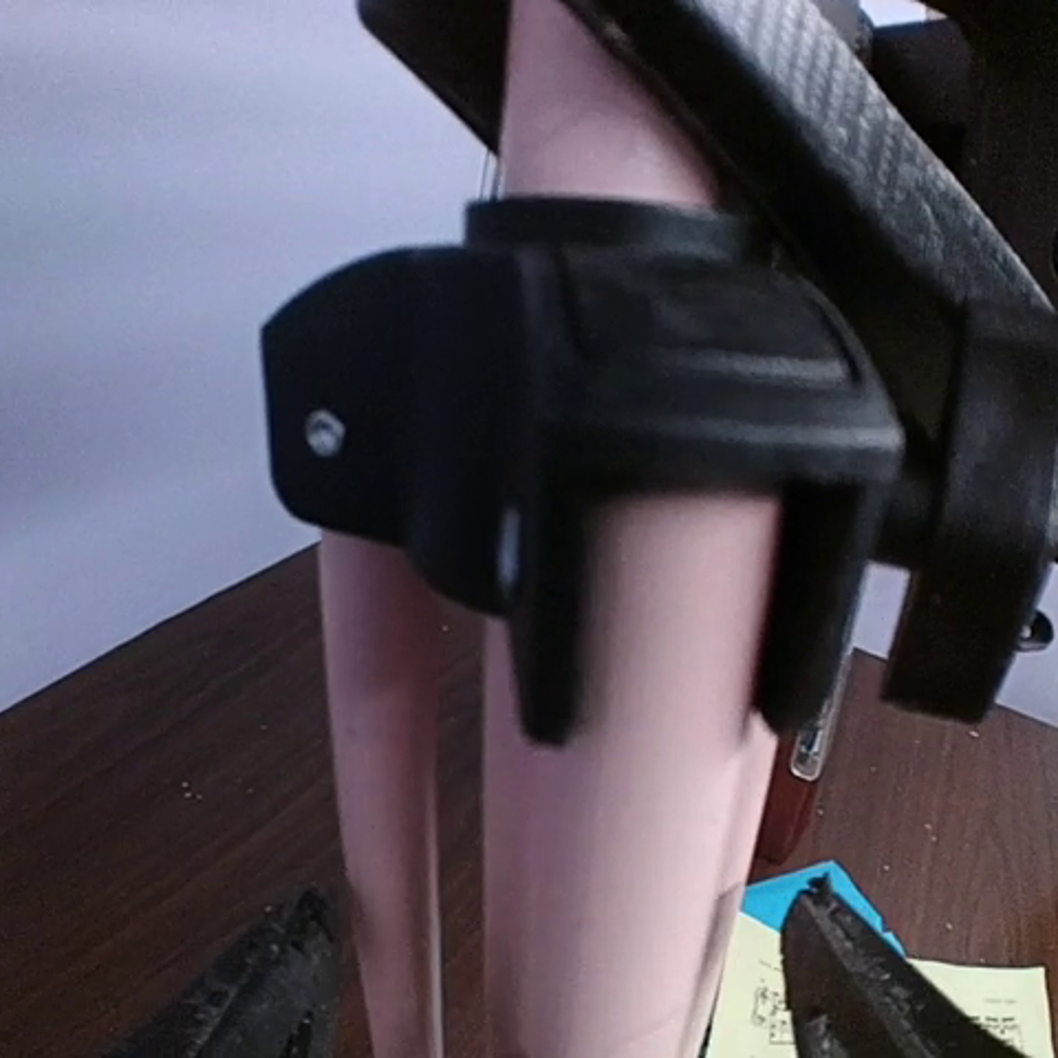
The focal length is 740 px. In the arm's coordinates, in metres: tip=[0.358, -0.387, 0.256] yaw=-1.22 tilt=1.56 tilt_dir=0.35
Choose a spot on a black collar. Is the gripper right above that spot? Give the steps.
Black collar: at (578, 441)
Going straight down, the gripper lands: below the image
Error right in the image ≈ -0.009 m
Error up in the image ≈ -0.020 m (measured in the arm's xy plane; from this camera angle, the point appears above the landing spot)
Image right, in the arm's axes = (cos(yaw), sin(yaw)) = (cos(-1.22), sin(-1.22)) = (0.344, -0.939)
Image up, in the arm's axes = (-sin(yaw), cos(yaw)) = (0.939, 0.344)
Move = error right · image right + error up · image up = -0.009 · (0.344, -0.939) + (-0.020) · (0.939, 0.344) = (-0.022, 0.002) m
Target = tip + move = (0.358, -0.387) + (-0.022, 0.002) = (0.336, -0.385) m
Length of the move = √((-0.022)² + 0.002²) = 0.022 m
Lined up (within 0.02 m)? 0.022 ≥ 0.02, so no
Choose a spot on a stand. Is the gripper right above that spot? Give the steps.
Stand: at (600, 728)
Going straight down, the gripper lands: below the image
Error right in the image ≈ -0.004 m
Error up in the image ≈ -0.021 m (measured in the arm's xy plane; from this camera angle, the point appears above the landing spot)
Image right, in the arm's axes = (cos(yaw), sin(yaw)) = (cos(-1.22), sin(-1.22)) = (0.344, -0.939)
Image up, in the arm's axes = (-sin(yaw), cos(yaw)) = (0.939, 0.344)
Move = error right · image right + error up · image up = -0.004 · (0.344, -0.939) + (-0.021) · (0.939, 0.344) = (-0.021, -0.003) m
Target = tip + move = (0.358, -0.387) + (-0.021, -0.003) = (0.337, -0.390) m
Length of the move = √((-0.021)² + (-0.003)²) = 0.021 m
Lined up (within 0.02 m)? 0.021 ≥ 0.02, so no
